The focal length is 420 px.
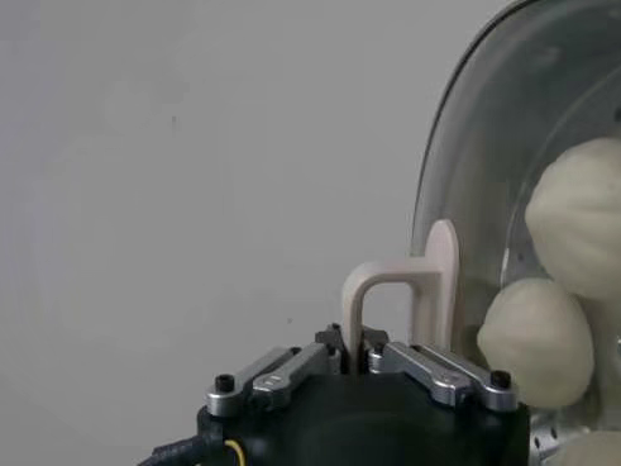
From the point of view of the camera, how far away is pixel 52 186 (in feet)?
1.608

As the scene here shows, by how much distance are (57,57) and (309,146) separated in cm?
29.8

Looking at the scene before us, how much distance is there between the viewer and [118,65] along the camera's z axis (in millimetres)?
476

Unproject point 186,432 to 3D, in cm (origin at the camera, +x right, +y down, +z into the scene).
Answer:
(-15.2, 24.5, 51.4)

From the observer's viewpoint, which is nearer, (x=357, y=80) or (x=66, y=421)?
(x=357, y=80)

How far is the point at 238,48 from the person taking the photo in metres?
0.473

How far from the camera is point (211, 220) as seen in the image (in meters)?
0.490

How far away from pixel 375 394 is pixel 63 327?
0.472 metres

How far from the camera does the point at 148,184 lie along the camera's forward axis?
48.8 centimetres

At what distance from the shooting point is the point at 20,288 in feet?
1.644

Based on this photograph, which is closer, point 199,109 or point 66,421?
point 199,109

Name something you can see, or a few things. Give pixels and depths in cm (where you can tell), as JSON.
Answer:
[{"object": "cover", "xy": [512, 75]}, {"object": "baozi", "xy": [608, 215], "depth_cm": 17.2}]

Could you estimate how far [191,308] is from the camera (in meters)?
0.499

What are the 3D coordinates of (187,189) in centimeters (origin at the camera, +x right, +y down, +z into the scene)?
(-14.1, -5.0, 48.7)

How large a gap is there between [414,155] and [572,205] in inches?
12.20

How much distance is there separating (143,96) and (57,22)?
12.1 centimetres

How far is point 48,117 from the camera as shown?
0.483m
